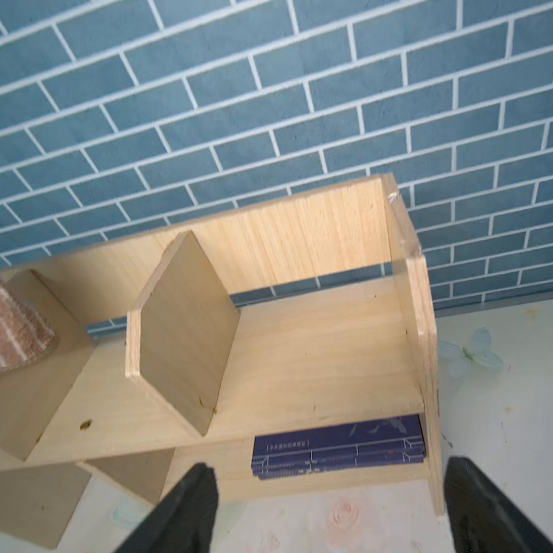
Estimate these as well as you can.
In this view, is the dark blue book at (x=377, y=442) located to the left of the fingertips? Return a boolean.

False

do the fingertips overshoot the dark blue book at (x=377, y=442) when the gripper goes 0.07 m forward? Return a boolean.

False

